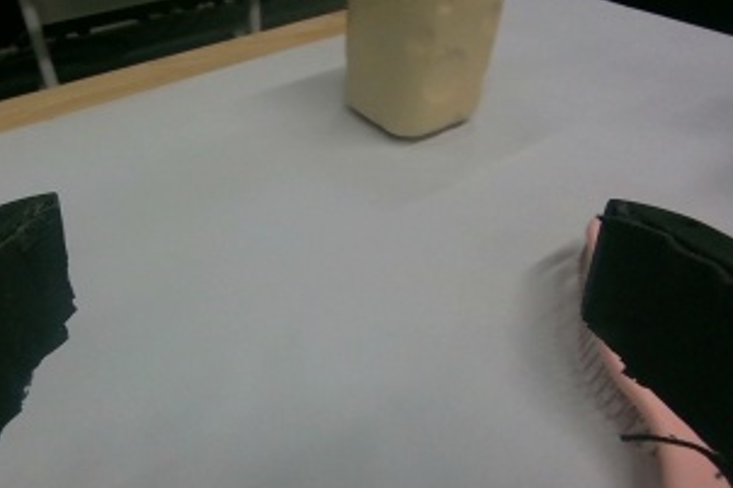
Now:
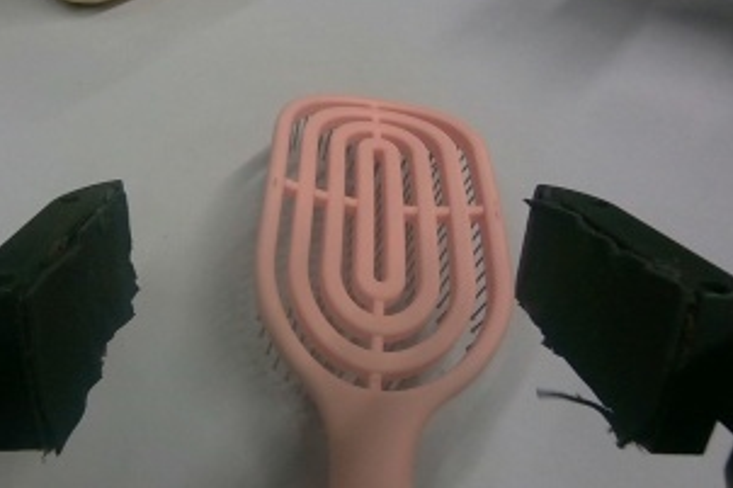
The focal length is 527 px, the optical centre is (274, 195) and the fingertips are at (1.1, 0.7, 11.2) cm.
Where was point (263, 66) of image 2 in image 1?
[544, 193]
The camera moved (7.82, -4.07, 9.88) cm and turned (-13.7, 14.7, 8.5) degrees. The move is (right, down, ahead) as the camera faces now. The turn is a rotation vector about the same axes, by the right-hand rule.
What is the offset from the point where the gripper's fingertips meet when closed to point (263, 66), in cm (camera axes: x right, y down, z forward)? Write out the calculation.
Match in image 1: (544, 193)
Lens distortion: small
Without the rotation = (544, 193) rotated by (13.7, -14.7, -8.5) degrees = (384, 42)
Parallax in x = 384 - 263 = 121 px
Pixels from centre = 384 - 274 = 110 px
Depth = (focal length · move right - pixels from centre · move ahead) / parallax = (527 · 7.82 - 110 · 9.88) / 121 = (4121.14 - 1086.8) / 121 = 3034.34 / 121 = 25.1 cm
Right of the camera = (x - centre x) · depth / focal length = (263 - 274) · 25.1 / 527 = -0.5 cm
Down from the camera = (y - centre y) · depth / focal length = (66 - 195) · 25.1 / 527 = -6.1 cm
From the fingertips = (right, down, depth) - fingertips = (-0.5, -6.1, 25.1) - (1.1, 0.7, 11.2) = (-1.6, -6.8, 13.9) cm
Between the fingers? no
